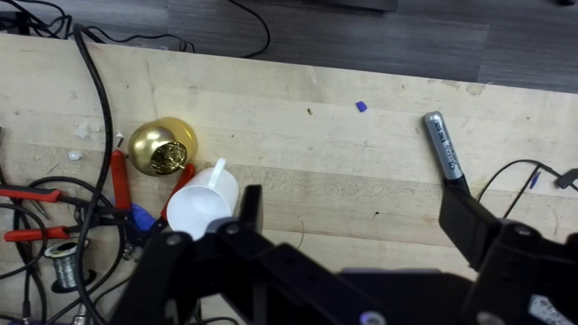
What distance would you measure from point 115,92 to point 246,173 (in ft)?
0.64

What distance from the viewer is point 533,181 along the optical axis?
448mm

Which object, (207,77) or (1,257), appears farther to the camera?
(1,257)

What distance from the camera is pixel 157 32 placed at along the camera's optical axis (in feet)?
4.03

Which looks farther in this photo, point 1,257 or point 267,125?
point 1,257

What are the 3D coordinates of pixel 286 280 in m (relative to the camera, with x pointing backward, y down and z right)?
(-0.084, 0.030, -0.001)

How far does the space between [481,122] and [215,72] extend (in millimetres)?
345

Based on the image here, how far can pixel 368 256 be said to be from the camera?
18.94 inches

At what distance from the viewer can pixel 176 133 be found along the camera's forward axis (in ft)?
1.31

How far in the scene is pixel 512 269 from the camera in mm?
89

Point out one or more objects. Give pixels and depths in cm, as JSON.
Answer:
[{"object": "mug", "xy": [202, 202], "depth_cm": 38.2}, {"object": "solder spool", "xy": [65, 261], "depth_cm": 43.7}]

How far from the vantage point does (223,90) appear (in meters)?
0.42

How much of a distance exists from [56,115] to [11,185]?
114 mm

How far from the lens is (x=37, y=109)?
16.83 inches

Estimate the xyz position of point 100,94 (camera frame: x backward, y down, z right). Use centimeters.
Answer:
(-40.6, -8.5, -23.3)

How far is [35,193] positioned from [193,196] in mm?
233

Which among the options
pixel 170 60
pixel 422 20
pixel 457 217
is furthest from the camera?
pixel 422 20

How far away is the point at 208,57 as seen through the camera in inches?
16.12
